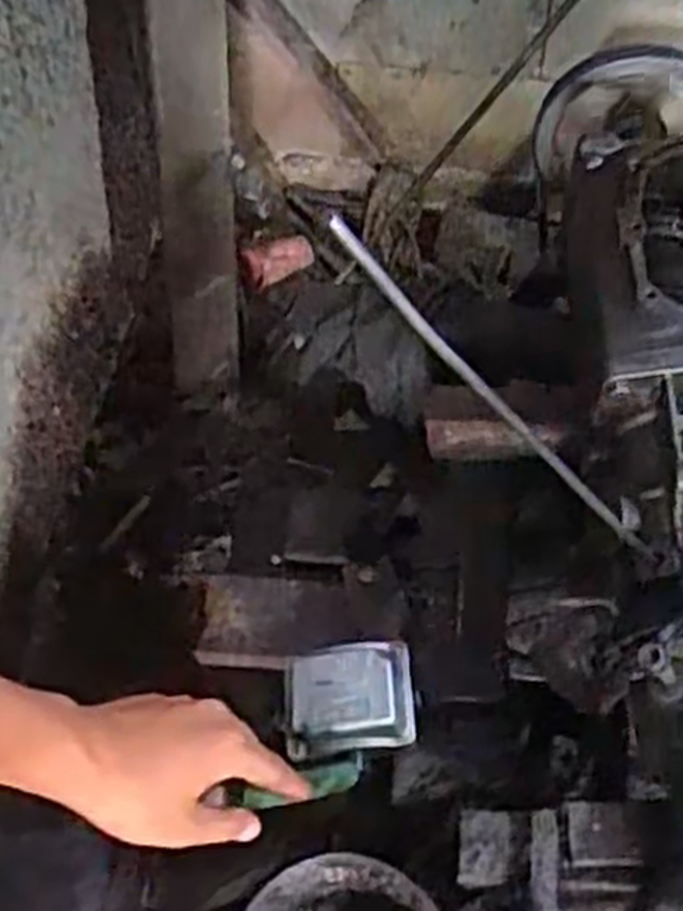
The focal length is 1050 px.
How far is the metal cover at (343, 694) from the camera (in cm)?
72.2
